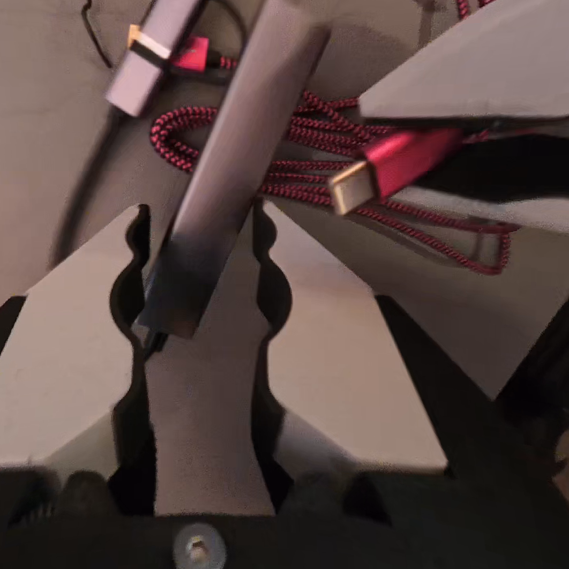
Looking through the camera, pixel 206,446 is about twenty-one centimetres away.
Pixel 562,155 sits eight centimetres from the camera.
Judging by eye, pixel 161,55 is thirteen centimetres from the camera.
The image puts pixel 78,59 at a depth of fourteen centimetres.
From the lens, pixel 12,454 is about six centimetres away.
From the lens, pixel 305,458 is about seven centimetres away.
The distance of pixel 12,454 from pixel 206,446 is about sixteen centimetres.
